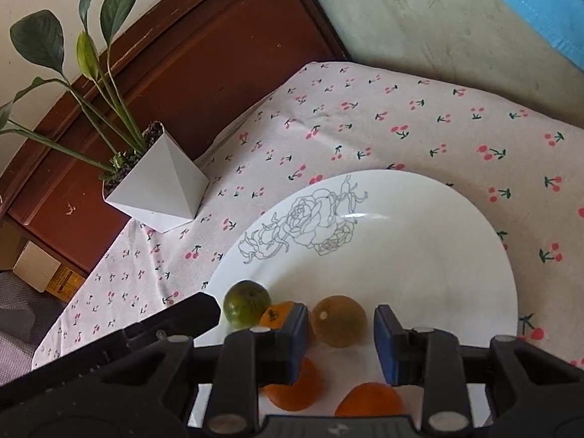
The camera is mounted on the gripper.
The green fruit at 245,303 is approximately 23mm in width.
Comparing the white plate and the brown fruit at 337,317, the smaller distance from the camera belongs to the brown fruit.
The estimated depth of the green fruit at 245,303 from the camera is 195mm.
